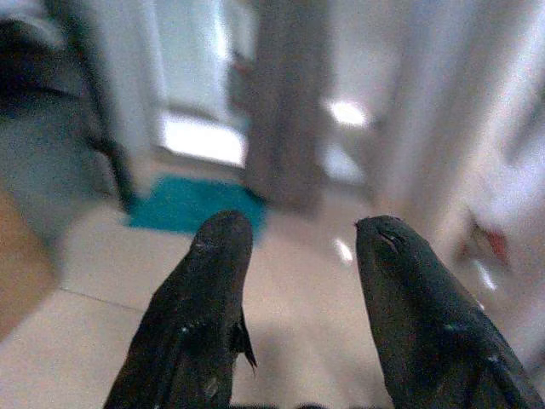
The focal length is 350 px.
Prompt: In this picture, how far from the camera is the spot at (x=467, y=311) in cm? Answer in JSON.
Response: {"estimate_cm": 6.1}

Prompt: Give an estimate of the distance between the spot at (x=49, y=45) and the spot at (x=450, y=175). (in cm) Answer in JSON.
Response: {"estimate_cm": 113.1}

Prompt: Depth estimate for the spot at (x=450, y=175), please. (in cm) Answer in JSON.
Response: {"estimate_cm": 93.9}

